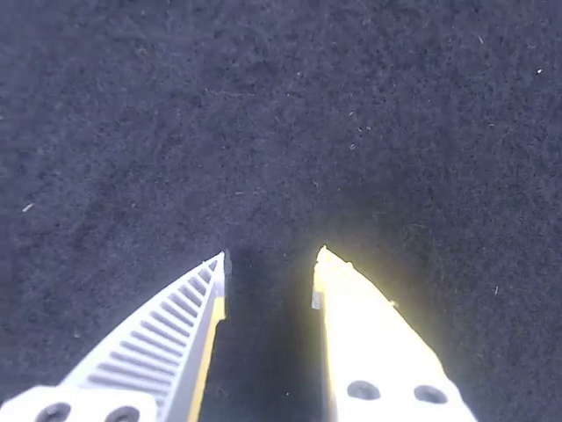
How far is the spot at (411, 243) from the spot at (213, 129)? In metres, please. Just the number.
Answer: 0.079
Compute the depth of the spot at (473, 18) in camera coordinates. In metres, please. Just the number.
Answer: 0.141
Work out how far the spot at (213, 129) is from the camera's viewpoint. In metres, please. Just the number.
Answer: 0.124
